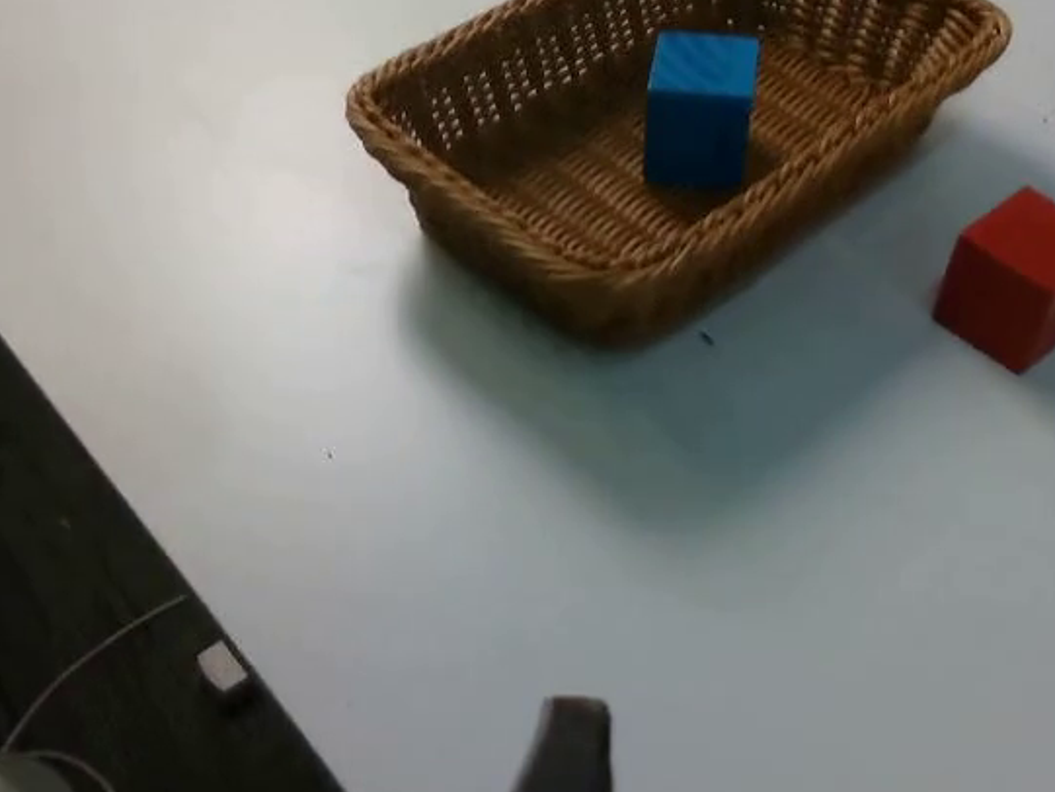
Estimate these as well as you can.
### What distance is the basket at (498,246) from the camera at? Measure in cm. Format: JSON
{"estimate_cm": 50.2}

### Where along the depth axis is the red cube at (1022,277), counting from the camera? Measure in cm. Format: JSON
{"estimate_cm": 50.4}

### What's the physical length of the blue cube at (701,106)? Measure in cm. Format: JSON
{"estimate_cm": 7.5}

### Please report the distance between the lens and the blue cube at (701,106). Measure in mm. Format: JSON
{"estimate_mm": 564}

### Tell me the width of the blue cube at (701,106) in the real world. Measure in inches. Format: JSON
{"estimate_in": 1.9}

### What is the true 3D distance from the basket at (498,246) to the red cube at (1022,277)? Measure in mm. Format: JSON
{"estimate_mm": 221}

